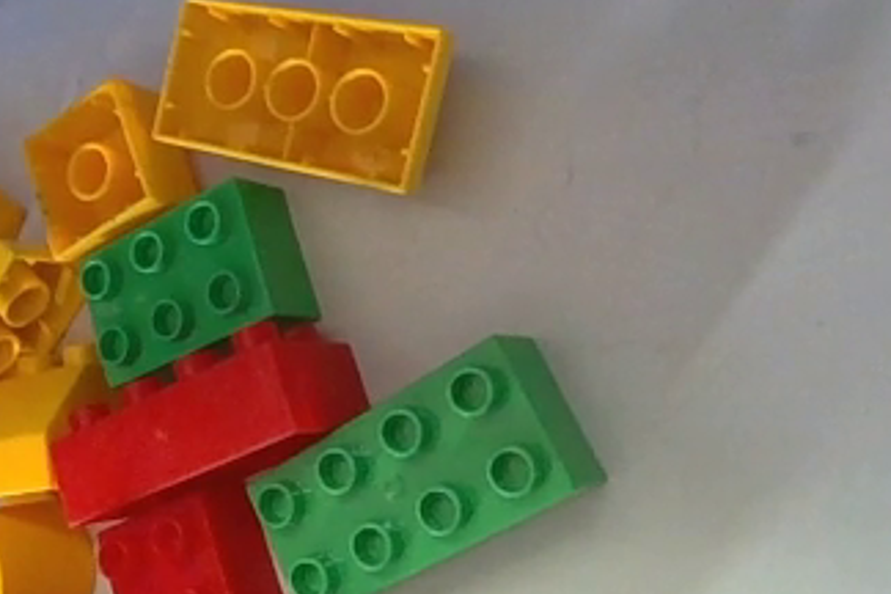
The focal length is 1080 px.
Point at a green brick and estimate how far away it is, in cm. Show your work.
Position in the image: (479, 446)
Edge pixels: (269, 548), (564, 401)
Size in pixels = √((564 - 269)² + (548 - 401)²) = 330 px
Physical size ≈ 6.6 cm
Distance = focal length × physical size / size in pixels = 1080 × 6.6 / 330 = 21.6 cm
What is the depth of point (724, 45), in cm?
19.5
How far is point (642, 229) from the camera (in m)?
0.202
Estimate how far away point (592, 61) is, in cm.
20.8
